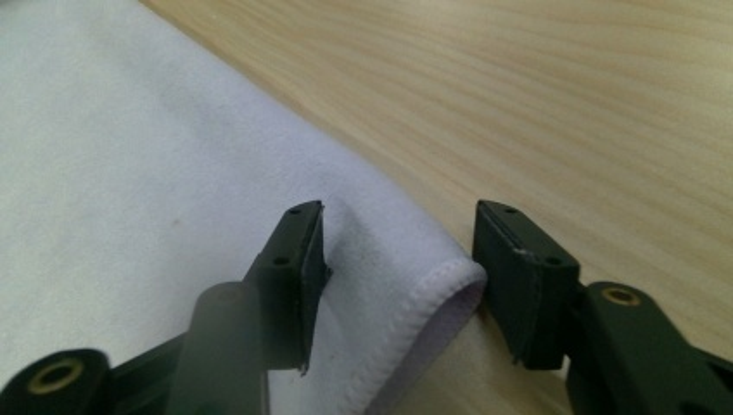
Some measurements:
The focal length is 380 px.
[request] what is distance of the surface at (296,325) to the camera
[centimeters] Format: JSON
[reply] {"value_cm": 7.0}
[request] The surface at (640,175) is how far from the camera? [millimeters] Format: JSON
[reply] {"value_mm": 113}
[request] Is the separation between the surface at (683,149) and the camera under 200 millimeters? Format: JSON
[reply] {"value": true}
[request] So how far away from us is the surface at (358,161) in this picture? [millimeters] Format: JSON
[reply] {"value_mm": 119}
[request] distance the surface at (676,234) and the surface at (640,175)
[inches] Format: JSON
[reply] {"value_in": 0.8}
